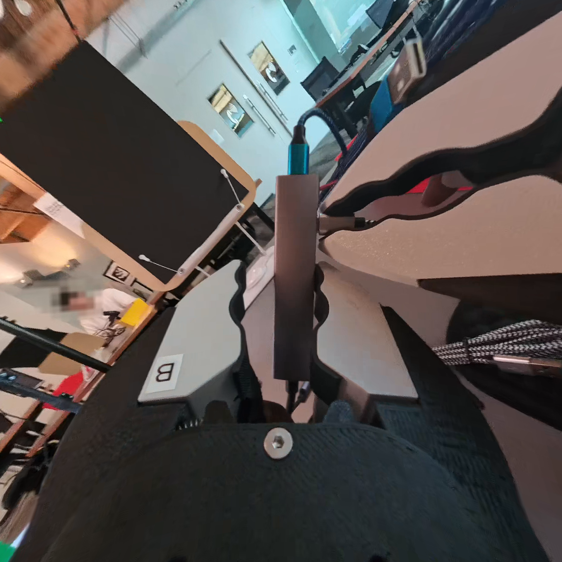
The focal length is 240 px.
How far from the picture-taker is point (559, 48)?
0.058 m

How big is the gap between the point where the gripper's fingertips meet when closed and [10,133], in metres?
0.684

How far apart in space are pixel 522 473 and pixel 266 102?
5.638 m

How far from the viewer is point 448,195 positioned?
14.1 centimetres

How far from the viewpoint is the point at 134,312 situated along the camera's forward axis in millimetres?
1799

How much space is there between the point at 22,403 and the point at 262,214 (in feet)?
13.867

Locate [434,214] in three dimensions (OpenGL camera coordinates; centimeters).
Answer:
(5.1, 2.2, -7.8)

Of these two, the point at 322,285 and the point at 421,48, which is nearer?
the point at 421,48

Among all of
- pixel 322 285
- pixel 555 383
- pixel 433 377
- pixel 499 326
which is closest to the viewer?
pixel 433 377

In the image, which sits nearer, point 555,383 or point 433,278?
point 433,278

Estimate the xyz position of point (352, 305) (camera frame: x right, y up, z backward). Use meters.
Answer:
(0.030, -0.010, -0.100)

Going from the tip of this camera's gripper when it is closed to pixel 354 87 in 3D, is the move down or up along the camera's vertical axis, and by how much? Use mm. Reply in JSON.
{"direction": "up", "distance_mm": 1683}

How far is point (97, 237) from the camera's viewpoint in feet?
1.633

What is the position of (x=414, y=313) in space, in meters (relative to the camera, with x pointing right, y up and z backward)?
(0.142, -0.034, -0.251)

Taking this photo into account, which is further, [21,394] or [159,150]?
[21,394]

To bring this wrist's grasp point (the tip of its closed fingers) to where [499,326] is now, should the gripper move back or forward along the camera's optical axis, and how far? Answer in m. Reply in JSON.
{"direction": "forward", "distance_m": 0.022}

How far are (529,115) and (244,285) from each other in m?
0.113

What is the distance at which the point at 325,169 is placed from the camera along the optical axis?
345.3 centimetres

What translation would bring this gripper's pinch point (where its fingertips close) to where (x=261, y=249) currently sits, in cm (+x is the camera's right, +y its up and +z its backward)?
(-5.3, 8.1, -49.3)

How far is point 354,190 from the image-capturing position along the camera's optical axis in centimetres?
10.1

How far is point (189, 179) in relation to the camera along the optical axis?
1.709ft

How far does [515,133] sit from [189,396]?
0.373ft

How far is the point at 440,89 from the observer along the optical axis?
0.077 m

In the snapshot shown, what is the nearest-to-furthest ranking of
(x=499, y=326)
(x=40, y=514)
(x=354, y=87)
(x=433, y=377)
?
1. (x=40, y=514)
2. (x=433, y=377)
3. (x=499, y=326)
4. (x=354, y=87)

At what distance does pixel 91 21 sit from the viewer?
2.958 m

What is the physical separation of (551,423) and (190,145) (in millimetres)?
647
